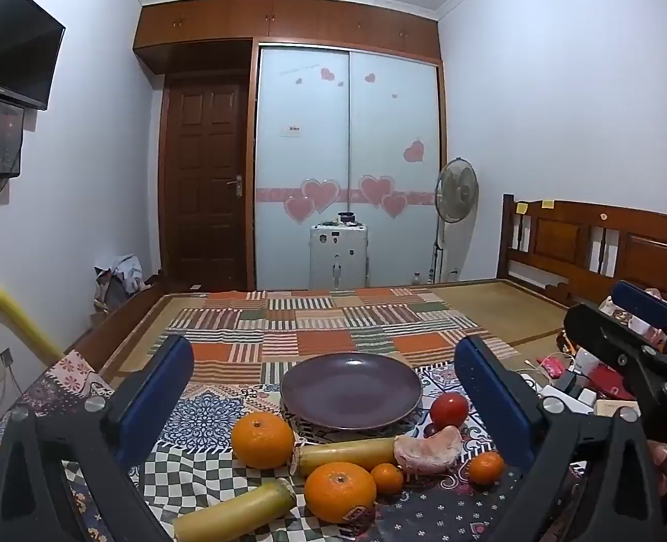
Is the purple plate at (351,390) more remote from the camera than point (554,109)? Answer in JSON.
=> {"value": false}
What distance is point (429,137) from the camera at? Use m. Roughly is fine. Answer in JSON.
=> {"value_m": 2.3}
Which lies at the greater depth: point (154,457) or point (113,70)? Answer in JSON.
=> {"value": "point (113,70)"}
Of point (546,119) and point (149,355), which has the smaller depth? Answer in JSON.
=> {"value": "point (149,355)"}
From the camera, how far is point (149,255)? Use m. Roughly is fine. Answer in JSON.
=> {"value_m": 2.6}
